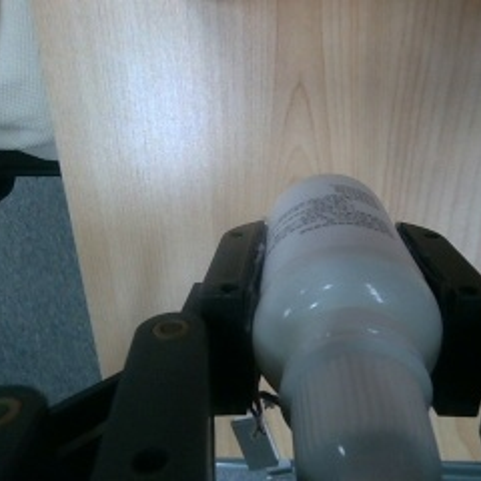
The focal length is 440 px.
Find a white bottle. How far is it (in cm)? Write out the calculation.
Pixel: (347, 315)
Endpoints: (253, 327), (439, 327)
Size in the image = 439 - 253 = 186 px
Physical size: about 3.1 cm
Distance = focal length * physical size / size in the image = 440 * 3.1 / 186 = 7.3 cm
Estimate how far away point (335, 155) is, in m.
0.22
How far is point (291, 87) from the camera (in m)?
0.21
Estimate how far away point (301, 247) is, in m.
0.08
